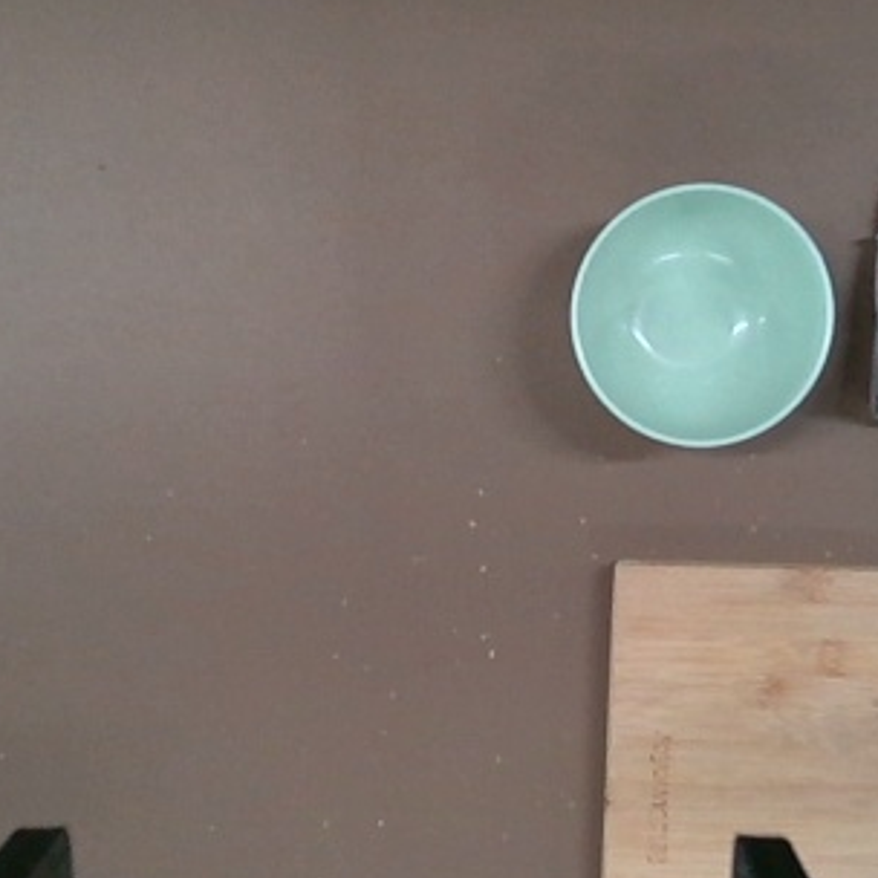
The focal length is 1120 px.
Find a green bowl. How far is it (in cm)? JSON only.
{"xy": [700, 307], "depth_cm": 54.8}
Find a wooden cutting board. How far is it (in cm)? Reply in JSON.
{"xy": [847, 711], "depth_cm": 56.2}
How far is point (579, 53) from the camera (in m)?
0.556
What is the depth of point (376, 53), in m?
0.559
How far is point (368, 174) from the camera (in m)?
0.564
